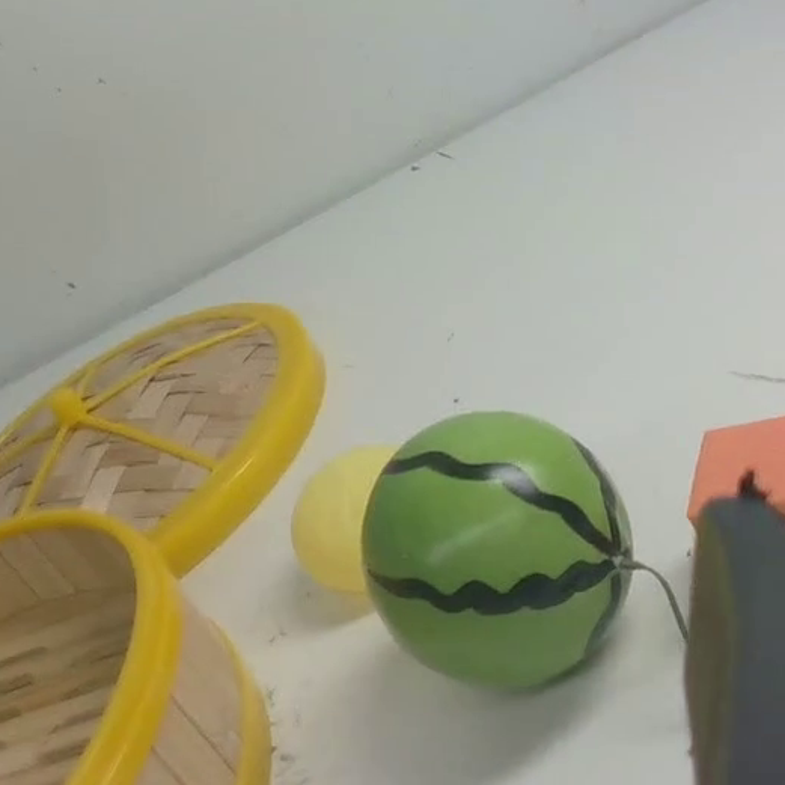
Starting at the middle of the photo, does the path to the steamer basket at (x=29, y=666) head away from or towards the left border? Towards.
Which half of the picture (right or left) would you mask so that the part of the steamer basket at (x=29, y=666) stays visible? Right.
